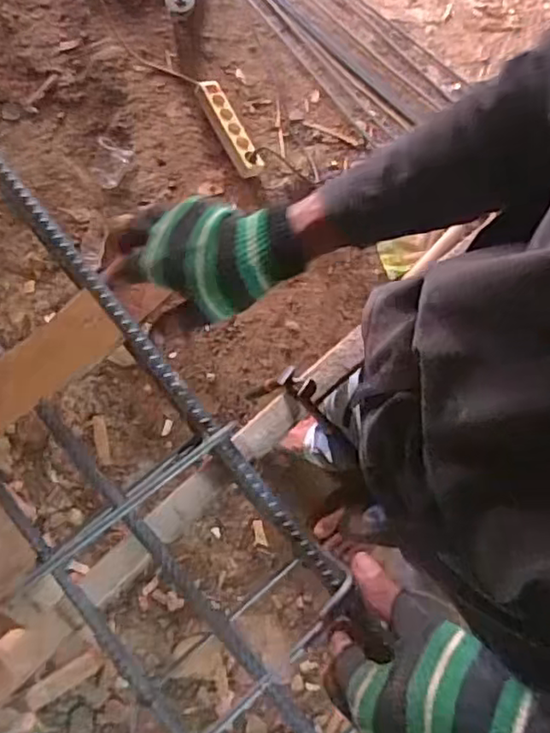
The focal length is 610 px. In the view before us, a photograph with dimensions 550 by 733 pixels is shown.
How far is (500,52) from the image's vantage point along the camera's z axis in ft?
4.902

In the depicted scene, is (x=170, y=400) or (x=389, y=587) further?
(x=170, y=400)

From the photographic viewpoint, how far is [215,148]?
55.72 inches

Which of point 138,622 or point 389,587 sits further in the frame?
point 138,622

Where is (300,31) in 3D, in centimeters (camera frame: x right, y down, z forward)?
(6.6, -86.0, 147.2)

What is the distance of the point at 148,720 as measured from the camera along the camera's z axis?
4.417ft

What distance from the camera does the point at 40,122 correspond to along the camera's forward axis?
4.599 feet

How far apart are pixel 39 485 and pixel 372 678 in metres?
1.086

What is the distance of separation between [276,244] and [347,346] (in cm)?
21.0

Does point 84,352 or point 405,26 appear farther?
point 405,26

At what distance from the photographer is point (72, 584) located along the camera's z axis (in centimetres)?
57.4

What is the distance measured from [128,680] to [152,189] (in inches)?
42.44

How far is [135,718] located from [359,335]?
3.572 ft

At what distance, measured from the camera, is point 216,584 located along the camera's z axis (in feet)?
4.487

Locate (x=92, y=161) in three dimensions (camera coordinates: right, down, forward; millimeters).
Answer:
(-444, -503, 1399)

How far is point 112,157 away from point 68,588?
1108 millimetres

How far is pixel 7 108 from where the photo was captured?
1.394m

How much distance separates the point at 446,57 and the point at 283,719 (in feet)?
5.043

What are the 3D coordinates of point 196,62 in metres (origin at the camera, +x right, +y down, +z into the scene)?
(-0.198, -0.770, 1.441)

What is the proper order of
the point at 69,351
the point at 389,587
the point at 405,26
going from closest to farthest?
the point at 389,587 < the point at 69,351 < the point at 405,26

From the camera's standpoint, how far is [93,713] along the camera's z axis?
1.327 meters

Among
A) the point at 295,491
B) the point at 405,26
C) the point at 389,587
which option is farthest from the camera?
the point at 405,26

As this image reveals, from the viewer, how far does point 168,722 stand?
4.441 ft
